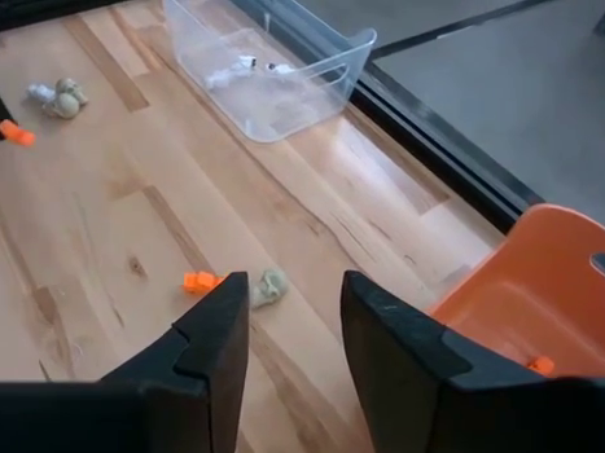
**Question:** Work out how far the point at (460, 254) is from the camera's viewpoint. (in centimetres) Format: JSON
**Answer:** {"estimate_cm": 36.0}

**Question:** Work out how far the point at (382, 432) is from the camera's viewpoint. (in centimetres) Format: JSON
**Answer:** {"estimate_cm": 8.3}

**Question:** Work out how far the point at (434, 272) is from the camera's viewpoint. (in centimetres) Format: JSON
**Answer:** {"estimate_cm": 34.6}

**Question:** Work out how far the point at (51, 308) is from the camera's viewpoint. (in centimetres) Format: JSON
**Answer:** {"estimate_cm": 27.9}

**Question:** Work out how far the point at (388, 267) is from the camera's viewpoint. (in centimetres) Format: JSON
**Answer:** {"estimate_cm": 34.2}

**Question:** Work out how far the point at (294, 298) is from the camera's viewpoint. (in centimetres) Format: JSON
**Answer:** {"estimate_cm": 31.3}

